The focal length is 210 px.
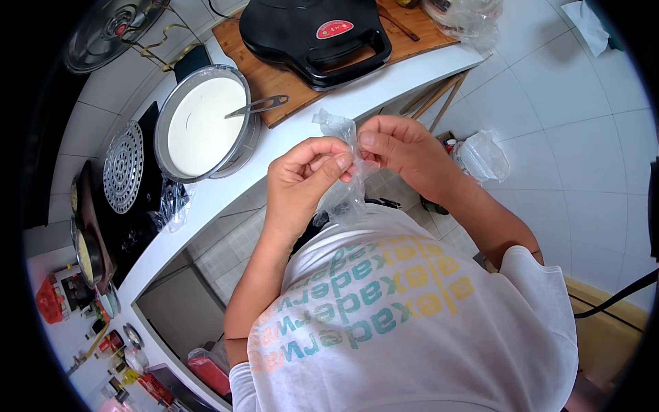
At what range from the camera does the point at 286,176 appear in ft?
0.57

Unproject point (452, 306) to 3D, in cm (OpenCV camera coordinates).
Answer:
(8.9, 8.1, 14.7)

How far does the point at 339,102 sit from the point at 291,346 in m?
0.53

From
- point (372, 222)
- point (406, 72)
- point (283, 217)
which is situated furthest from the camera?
point (406, 72)

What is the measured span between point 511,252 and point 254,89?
613 millimetres

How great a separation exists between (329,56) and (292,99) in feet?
0.47

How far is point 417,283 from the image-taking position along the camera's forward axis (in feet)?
0.56

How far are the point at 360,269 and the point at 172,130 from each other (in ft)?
1.87

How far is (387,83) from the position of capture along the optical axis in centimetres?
49.2

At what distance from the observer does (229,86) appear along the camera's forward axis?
39.4 centimetres

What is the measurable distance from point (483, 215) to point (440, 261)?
0.07 metres

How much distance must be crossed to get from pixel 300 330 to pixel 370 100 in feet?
1.73

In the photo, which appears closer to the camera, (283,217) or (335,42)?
(283,217)

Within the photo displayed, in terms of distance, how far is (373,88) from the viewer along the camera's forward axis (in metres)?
0.49

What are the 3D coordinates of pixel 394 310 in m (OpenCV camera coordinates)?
(0.040, 0.080, 0.152)

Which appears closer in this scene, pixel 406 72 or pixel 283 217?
pixel 283 217

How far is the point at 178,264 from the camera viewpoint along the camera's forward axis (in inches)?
38.07

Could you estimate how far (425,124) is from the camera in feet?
4.23

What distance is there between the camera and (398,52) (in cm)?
44.9

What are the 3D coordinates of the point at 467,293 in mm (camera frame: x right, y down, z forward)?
(103, 71, 146)

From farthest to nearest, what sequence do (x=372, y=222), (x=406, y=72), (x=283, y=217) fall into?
1. (x=406, y=72)
2. (x=372, y=222)
3. (x=283, y=217)

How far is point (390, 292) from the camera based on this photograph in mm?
168

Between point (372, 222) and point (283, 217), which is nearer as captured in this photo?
point (283, 217)
